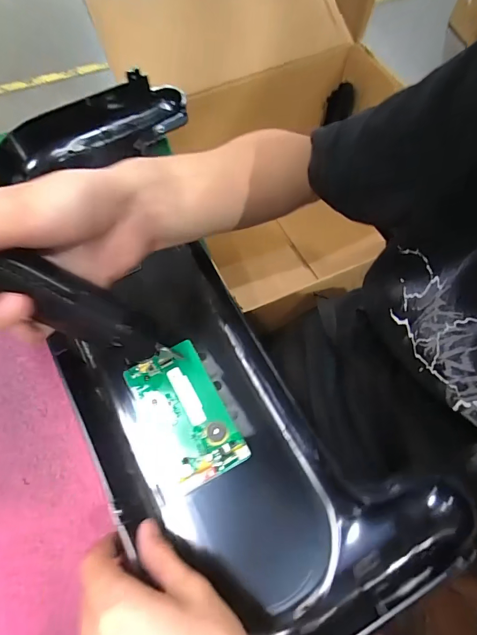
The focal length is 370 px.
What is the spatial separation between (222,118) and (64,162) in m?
0.60

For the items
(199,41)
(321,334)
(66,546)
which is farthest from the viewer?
(199,41)

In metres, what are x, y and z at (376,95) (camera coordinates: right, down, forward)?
(0.349, -0.559, 0.975)

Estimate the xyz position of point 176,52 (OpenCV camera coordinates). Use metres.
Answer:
(-0.186, -0.795, 1.160)

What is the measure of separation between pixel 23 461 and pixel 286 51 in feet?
4.10

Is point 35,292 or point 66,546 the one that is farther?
point 66,546

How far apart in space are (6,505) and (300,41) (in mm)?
1284

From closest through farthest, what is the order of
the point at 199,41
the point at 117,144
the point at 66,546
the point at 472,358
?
the point at 66,546
the point at 472,358
the point at 117,144
the point at 199,41

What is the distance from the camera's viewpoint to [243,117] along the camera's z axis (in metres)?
0.92

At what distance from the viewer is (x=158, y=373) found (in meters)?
0.30

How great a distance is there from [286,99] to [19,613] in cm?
102.5

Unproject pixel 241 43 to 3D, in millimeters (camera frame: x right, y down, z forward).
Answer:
(8, -758, 1072)

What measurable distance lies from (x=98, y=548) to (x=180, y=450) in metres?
0.08

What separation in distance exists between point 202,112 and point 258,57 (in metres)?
0.42

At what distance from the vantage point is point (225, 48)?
1.09 metres

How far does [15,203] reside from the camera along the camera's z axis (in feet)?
0.59

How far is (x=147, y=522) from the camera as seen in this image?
0.24 metres

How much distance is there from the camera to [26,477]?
27.9 centimetres

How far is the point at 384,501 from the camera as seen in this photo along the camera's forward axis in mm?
261

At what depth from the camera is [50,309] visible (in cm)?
21.6

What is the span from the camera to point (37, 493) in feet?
0.90

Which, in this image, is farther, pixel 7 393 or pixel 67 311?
pixel 7 393
